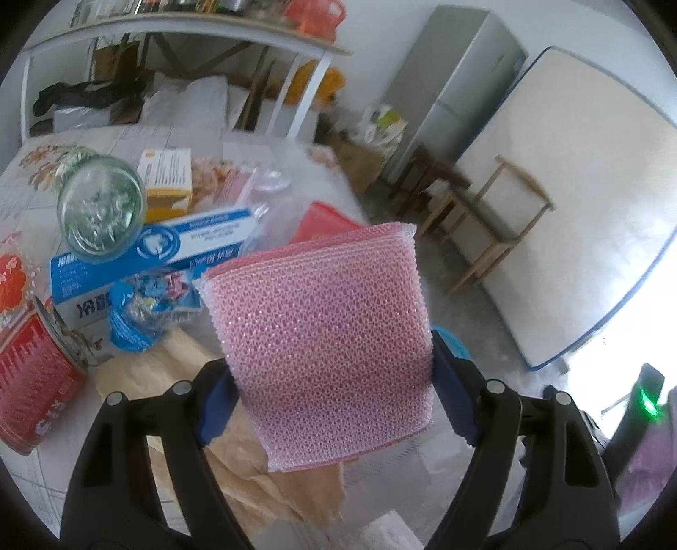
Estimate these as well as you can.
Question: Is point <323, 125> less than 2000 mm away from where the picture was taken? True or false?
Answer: true

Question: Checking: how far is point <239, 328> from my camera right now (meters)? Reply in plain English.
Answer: From the viewpoint of this photo, point <239, 328> is 0.083 m away.

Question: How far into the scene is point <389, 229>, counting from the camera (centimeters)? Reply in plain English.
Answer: The camera sees point <389, 229> at a depth of 9.8 cm.

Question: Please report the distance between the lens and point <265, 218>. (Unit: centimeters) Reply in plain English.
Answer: From the lens, point <265, 218> is about 29.3 cm away.

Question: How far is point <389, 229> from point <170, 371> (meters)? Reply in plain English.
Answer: Taking depth into account, point <389, 229> and point <170, 371> are 0.166 m apart.

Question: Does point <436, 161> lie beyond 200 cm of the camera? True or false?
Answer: false

